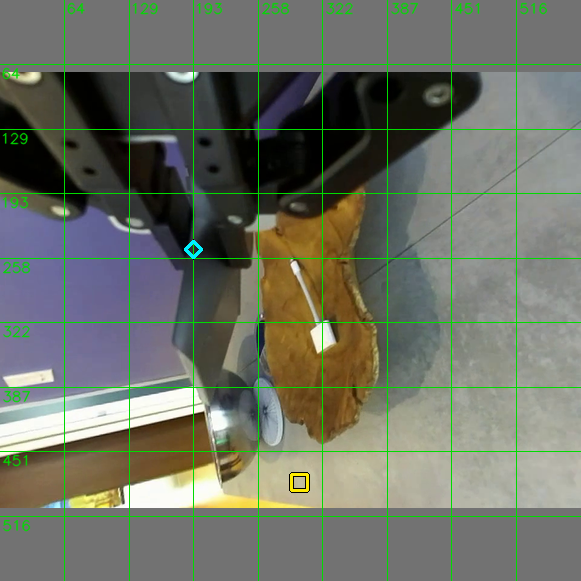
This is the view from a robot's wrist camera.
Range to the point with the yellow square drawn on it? 58.9 centimetres.
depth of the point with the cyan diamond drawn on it 15.1 centimetres.
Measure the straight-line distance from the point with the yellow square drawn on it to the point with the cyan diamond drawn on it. 51.6 centimetres.
